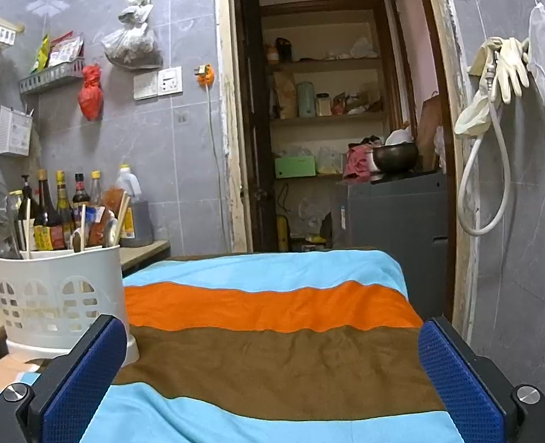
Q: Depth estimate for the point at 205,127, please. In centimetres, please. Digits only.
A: 103.8
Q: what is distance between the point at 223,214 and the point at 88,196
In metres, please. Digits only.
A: 0.485
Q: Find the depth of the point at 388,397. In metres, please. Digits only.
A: 0.256
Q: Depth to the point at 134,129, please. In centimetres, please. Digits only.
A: 105.9
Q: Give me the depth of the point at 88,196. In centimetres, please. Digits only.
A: 109.1
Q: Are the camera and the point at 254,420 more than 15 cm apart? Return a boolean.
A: True
